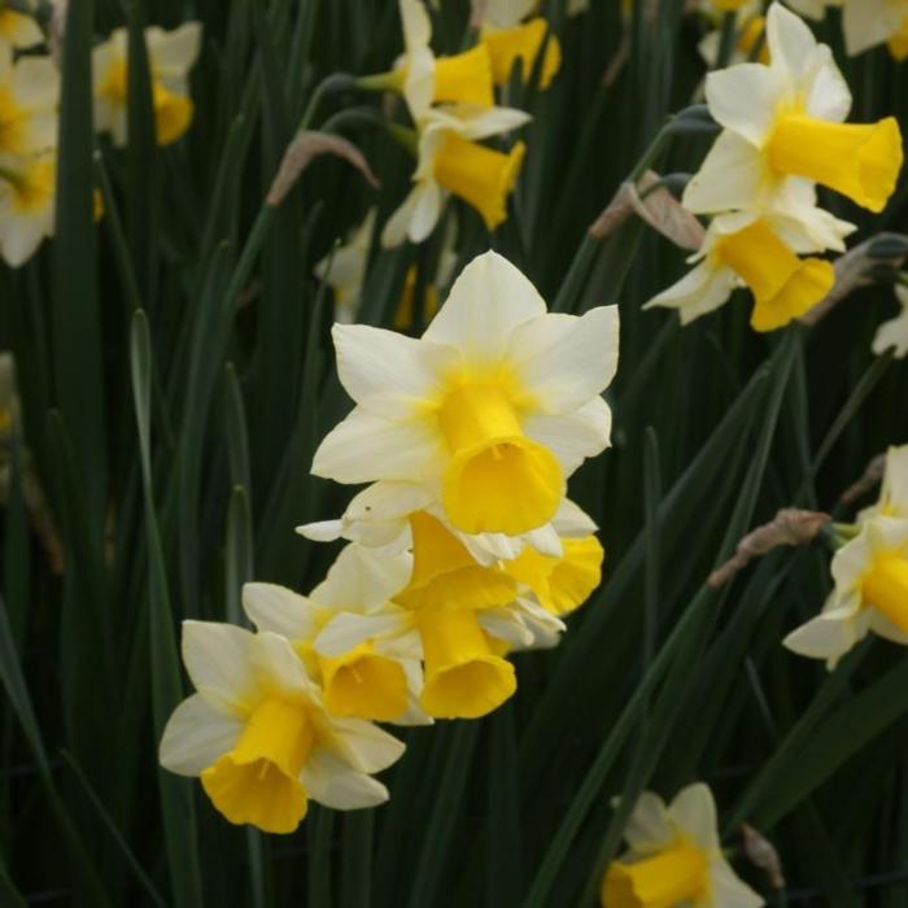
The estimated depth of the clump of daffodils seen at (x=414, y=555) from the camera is 525 millimetres.
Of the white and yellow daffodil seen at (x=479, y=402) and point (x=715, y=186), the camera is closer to the white and yellow daffodil seen at (x=479, y=402).
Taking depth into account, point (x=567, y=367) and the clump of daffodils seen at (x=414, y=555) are 49 millimetres apart.
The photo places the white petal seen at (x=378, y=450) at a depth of 517 millimetres.
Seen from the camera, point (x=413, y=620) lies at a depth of 552 millimetres.
